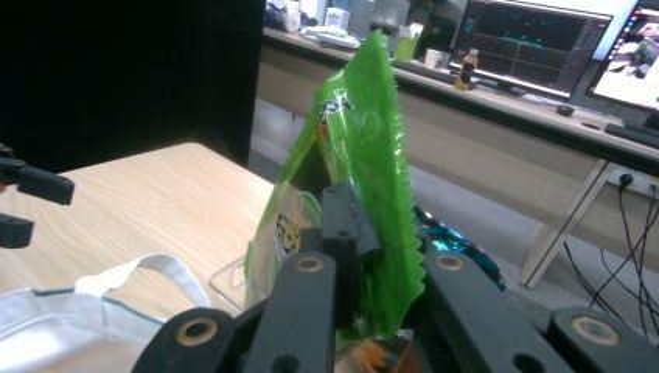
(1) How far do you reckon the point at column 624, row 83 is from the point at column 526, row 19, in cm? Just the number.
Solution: 48.8
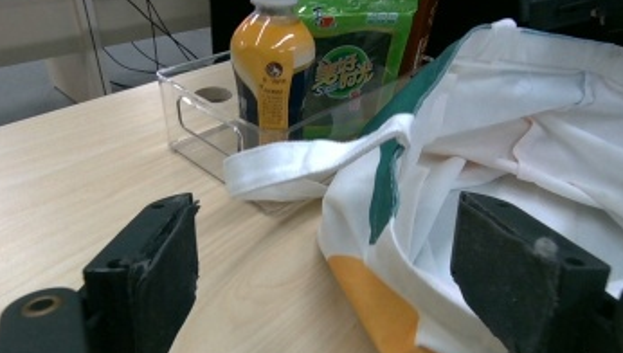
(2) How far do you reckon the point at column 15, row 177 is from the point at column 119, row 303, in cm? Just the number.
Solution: 35.0
